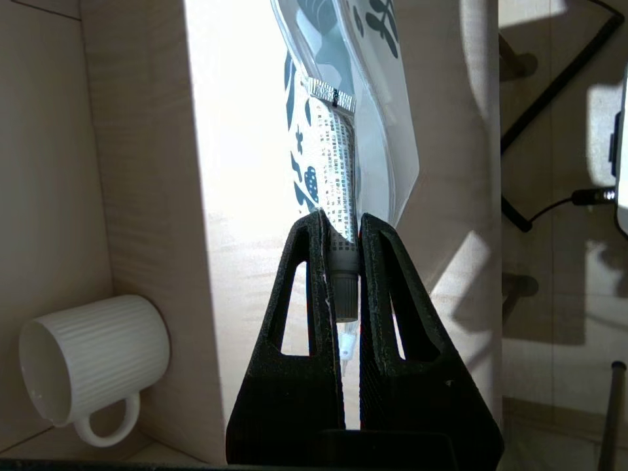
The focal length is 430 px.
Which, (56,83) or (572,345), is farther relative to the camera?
(572,345)

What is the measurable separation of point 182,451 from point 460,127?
15.03 inches

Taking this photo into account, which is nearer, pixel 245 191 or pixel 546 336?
pixel 245 191

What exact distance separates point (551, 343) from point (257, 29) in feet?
2.991

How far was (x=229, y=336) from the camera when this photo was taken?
35.0cm

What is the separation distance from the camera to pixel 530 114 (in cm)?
87.4

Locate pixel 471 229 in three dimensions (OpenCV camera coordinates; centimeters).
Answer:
(9.2, -0.3, 25.0)

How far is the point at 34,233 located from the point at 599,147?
93.4cm

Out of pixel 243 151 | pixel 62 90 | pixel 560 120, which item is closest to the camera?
pixel 243 151

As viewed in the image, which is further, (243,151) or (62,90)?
(62,90)

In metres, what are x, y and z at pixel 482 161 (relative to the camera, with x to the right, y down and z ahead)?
(0.097, -0.043, 0.248)

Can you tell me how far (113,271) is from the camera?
433mm

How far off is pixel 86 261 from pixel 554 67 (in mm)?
895

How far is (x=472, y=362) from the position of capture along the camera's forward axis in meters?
0.257

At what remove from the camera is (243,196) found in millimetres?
322

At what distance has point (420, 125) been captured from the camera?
0.245m

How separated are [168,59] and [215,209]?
0.131m

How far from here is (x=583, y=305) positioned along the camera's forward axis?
34.54 inches

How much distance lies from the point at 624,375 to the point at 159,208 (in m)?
0.941

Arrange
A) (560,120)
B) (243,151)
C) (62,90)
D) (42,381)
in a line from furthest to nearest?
(560,120) → (62,90) → (42,381) → (243,151)

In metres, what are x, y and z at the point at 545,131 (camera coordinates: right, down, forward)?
(0.467, -0.209, 0.868)

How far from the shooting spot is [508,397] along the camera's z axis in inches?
38.78

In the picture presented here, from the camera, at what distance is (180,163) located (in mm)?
356
